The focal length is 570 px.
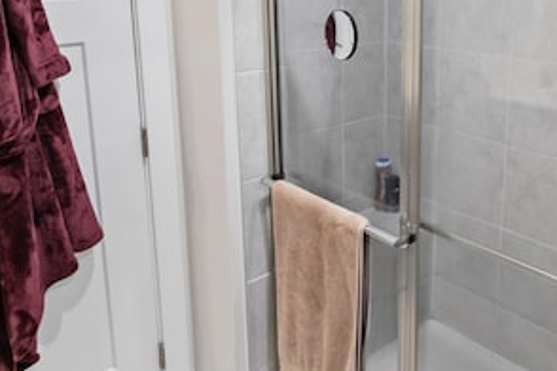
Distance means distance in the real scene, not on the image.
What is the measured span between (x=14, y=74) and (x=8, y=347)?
68cm

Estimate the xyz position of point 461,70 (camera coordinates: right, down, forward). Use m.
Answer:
(0.50, -0.31, 1.47)

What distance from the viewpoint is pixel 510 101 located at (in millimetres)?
1589

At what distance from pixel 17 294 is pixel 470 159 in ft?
4.03

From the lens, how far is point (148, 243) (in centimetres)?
191

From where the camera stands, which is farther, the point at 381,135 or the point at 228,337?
the point at 228,337

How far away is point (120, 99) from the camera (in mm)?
1711

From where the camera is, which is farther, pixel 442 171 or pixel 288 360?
pixel 288 360

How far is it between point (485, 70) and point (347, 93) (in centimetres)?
39

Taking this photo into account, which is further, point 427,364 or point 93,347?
point 93,347

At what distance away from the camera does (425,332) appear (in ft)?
5.07

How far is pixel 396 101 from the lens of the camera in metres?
1.32

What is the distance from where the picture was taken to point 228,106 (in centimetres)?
162

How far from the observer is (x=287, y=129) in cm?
170

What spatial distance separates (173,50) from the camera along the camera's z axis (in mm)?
1755

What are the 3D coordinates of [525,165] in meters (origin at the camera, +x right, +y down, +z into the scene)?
(0.78, -0.06, 1.71)

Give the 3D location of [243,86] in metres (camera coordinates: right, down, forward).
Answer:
(-0.09, -0.28, 1.62)

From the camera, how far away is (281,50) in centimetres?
163

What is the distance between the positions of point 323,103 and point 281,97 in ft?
0.45

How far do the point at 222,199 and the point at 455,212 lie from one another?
668mm

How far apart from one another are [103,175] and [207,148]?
0.97 ft
